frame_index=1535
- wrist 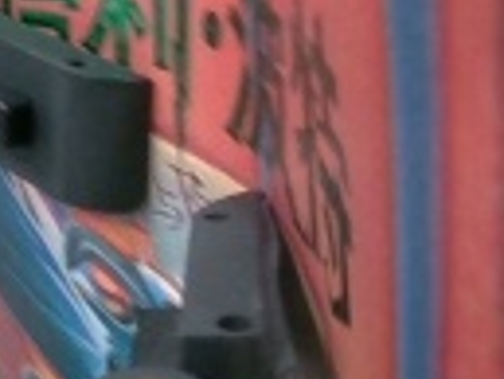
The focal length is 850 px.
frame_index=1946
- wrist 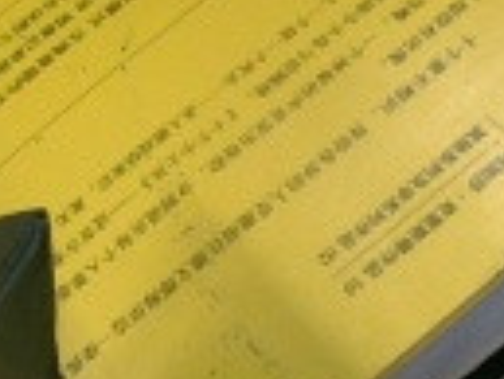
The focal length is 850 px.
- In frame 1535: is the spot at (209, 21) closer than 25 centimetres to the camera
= Yes.
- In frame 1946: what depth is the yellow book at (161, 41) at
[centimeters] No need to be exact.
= 16
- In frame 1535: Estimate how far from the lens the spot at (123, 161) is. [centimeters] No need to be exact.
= 14
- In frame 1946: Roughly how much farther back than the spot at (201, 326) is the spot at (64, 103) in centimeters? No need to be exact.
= 3
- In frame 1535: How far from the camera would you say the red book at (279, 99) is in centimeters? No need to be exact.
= 11
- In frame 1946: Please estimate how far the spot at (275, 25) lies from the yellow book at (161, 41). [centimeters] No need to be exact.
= 2
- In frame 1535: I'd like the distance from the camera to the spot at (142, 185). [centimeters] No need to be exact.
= 14
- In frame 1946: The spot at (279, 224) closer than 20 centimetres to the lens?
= Yes.
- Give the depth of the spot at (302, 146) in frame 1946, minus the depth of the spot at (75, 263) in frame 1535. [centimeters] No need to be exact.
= -3
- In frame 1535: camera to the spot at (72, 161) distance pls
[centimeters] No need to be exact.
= 13
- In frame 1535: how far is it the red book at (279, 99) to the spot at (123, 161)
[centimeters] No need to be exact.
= 4
